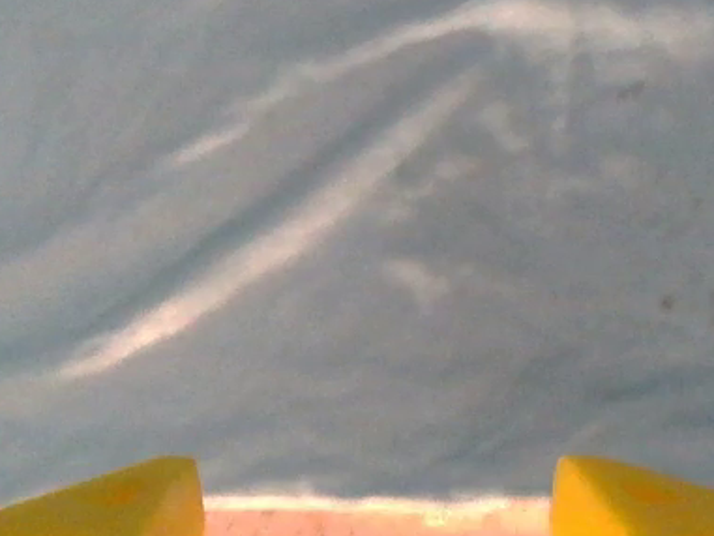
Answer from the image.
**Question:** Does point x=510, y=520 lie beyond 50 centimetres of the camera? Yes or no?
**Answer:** no

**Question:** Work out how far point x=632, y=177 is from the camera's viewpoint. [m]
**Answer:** Around 0.189 metres.

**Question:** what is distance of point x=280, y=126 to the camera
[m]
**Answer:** Around 0.226 metres.

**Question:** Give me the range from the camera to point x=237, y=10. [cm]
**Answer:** Estimated at 22.1 centimetres.

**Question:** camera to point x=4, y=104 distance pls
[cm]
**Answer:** Around 27.0 centimetres.

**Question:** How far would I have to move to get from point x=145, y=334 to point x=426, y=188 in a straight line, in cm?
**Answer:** About 12.4 centimetres.

